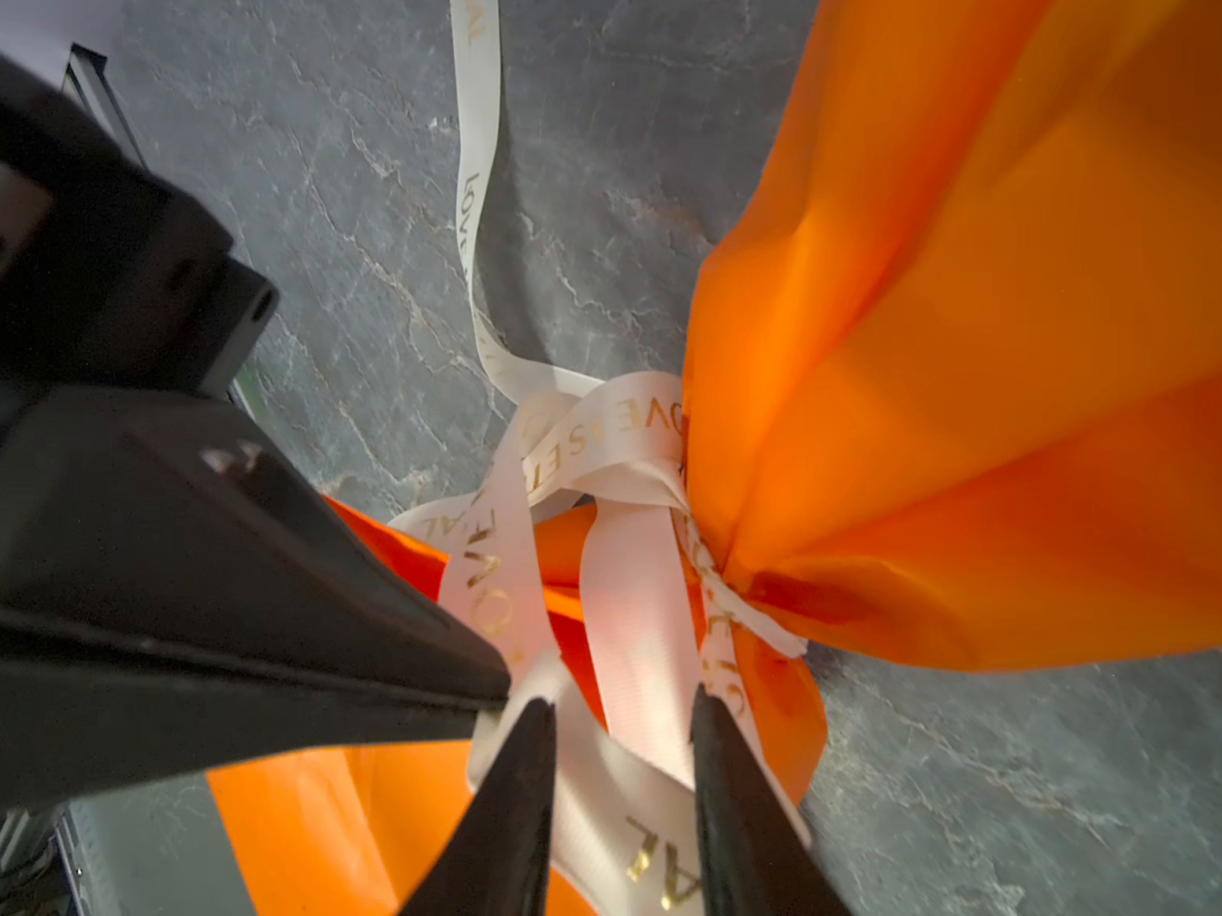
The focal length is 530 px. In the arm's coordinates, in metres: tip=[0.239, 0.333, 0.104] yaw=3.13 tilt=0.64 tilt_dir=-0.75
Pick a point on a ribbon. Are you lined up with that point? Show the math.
Ribbon: at (635, 594)
Spot straight below the gripper: (616, 729)
Gap right in the picture ≈ -0.010 m, ignoring height (the point only appears right of the landing spot because of the viewpoint)
Gap up in the picture ≈ 0.012 m
Picture right, in the arm's axes = (cos(yaw), sin(yaw)) = (cos(3.13), sin(3.13)) = (-1.000, 0.012)
Picture up, in the arm's axes = (-sin(yaw), cos(yaw)) = (-0.012, -1.000)
Move = gap right × picture right + gap up × picture up = -0.010 × (-1.000, 0.012) + 0.012 × (-0.012, -1.000) = (0.010, -0.012) m
Target = tip + move = (0.239, 0.333) + (0.010, -0.012) = (0.249, 0.321) m
Distance to move = √(0.010² + (-0.012)²) = 0.016 m
Lined up (within 0.02 m)? 0.016 < 0.02, so yes
